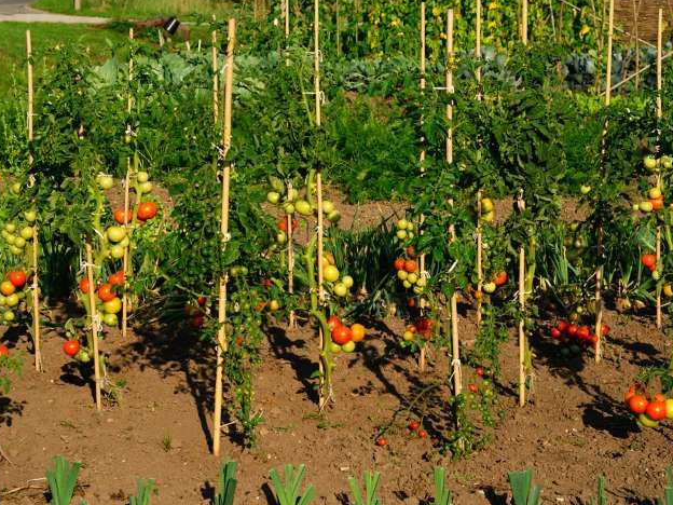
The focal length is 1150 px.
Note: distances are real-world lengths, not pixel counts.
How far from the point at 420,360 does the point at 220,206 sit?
66.3 inches

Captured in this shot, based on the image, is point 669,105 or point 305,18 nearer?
point 669,105

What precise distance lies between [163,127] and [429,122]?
2079 mm

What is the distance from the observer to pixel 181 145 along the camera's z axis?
19.0ft

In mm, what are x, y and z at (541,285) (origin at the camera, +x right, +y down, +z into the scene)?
(1263, 202, 7056)

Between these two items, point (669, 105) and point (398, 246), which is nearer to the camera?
point (669, 105)

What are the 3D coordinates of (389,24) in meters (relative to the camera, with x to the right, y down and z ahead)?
(0.70, -2.99, 15.06)

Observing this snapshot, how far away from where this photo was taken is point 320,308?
562 cm

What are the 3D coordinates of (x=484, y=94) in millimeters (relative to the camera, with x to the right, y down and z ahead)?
(689, -734, 5338)

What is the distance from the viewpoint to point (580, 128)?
32.9ft

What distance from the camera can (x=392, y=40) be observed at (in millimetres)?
14632

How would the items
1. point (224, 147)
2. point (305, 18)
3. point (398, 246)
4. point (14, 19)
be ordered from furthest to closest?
point (14, 19) → point (305, 18) → point (398, 246) → point (224, 147)

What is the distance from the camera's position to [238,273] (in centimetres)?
502

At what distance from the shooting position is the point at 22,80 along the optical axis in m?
13.9

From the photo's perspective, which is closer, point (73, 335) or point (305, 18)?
point (73, 335)

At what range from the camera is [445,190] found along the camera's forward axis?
490cm

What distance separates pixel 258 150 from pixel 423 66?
4.00 feet

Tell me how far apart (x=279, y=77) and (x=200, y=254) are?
39.8 inches

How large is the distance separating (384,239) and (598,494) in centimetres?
278

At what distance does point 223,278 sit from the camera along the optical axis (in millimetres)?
5033

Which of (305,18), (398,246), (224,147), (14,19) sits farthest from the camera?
(14,19)

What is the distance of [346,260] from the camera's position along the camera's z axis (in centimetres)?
713

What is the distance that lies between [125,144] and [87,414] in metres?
1.38
